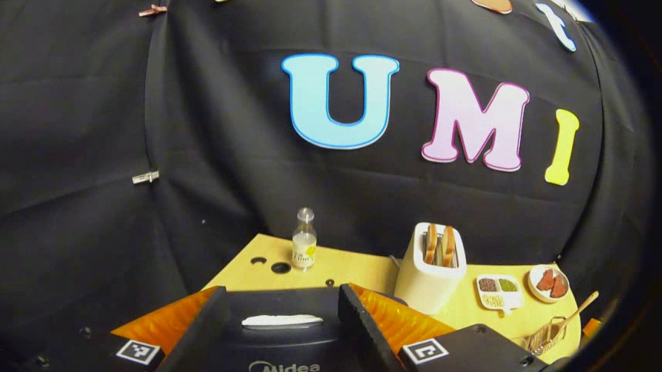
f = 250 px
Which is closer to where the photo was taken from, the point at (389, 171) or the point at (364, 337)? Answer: The point at (364, 337), it seems.
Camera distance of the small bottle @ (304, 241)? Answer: 0.62 meters.
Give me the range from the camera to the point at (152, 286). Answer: 0.71 meters from the camera.
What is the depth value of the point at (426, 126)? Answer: 0.64 meters from the camera.
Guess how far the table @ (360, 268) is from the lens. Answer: 0.67 meters from the camera.
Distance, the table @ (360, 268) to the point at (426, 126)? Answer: It's about 0.49 meters.
